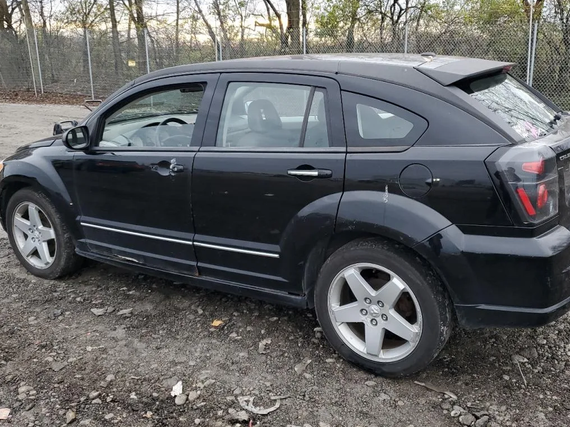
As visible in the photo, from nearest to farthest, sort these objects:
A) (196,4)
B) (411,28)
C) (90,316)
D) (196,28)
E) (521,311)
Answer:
(521,311) < (90,316) < (411,28) < (196,28) < (196,4)

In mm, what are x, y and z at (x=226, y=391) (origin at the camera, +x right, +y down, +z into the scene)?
(-309, 956, 2986)

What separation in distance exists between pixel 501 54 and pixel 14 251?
32.8 ft

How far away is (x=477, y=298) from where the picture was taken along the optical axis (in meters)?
2.70

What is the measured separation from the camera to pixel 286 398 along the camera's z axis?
291 centimetres

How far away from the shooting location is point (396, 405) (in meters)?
2.80

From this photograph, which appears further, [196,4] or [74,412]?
[196,4]

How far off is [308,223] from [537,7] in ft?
36.7

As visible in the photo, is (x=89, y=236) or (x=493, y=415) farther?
(x=89, y=236)

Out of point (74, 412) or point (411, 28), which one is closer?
point (74, 412)

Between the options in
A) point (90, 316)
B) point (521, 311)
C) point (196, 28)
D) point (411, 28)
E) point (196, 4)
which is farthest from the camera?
point (196, 4)

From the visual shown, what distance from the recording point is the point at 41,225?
454 centimetres

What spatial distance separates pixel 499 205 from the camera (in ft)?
8.37

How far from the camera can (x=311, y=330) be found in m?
3.60

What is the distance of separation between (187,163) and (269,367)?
136 centimetres

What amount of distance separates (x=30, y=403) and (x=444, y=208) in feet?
7.69

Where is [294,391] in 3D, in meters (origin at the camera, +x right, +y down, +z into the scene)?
(0.05, 0.95, 2.97)

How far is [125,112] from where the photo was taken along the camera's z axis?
4.10 meters

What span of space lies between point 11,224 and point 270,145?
265 cm

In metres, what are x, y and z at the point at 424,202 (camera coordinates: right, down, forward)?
(0.70, -0.06, 2.73)

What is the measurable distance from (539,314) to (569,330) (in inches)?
37.1

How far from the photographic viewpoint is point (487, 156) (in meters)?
2.59

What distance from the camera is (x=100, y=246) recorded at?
4.18 meters
